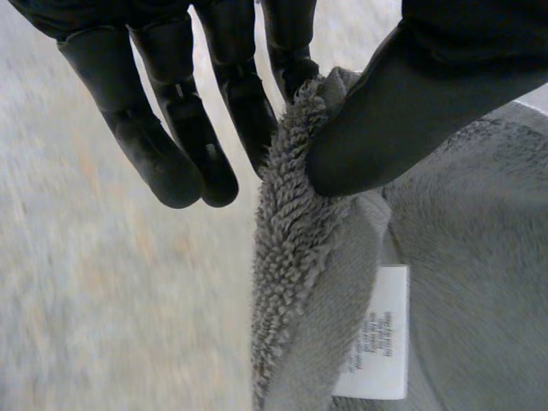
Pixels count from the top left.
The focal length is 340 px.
<question>Does the spot at pixel x=33, y=262 lie beyond 73 cm of the camera?</question>
<answer>No</answer>
<question>I need the depth offset of the spot at pixel x=217, y=118 relative to the spot at pixel x=114, y=361, please.</question>
<answer>10.4 cm</answer>
<question>Is the spot at pixel x=59, y=83 more distant from the camera than 24 cm?</question>
<answer>Yes</answer>
<question>please estimate depth for the spot at pixel x=83, y=121</question>
<answer>57.0 cm</answer>
